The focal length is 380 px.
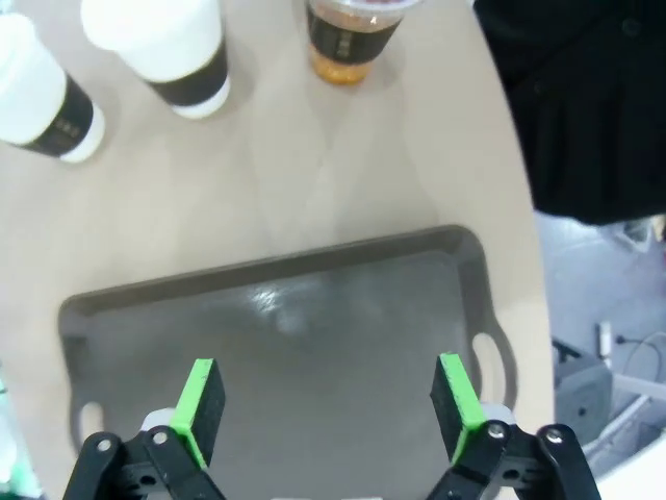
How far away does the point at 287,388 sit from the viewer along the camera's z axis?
1.041ft

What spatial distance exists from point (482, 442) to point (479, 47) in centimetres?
40.2

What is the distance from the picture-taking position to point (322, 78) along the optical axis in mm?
328

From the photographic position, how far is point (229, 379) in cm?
31.2

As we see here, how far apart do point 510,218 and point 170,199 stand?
323 mm

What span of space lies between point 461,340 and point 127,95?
1.317 feet

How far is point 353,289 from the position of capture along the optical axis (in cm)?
32.5

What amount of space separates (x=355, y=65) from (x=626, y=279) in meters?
1.82

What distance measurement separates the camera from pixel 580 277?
4.569 feet

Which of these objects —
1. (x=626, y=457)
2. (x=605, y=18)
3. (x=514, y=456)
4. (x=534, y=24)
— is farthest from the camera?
(x=626, y=457)

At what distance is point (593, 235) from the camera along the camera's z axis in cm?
140.2

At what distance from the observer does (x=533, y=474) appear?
3.17 inches

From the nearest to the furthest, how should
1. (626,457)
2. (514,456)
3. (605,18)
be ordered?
1. (514,456)
2. (605,18)
3. (626,457)

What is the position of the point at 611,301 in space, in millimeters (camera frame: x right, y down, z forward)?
(1288, 191, 1418)

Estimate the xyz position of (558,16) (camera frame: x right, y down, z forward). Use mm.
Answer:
(228, -249, 278)

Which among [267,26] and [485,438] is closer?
[485,438]

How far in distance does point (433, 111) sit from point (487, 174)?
81 millimetres

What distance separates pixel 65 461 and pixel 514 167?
1.877ft

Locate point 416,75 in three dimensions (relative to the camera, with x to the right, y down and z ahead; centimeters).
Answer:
(8.2, -18.3, 33.8)

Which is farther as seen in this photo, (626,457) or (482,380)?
(626,457)

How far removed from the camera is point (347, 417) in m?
0.32

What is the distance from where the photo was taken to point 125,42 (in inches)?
6.27

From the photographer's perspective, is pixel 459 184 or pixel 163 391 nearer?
pixel 163 391
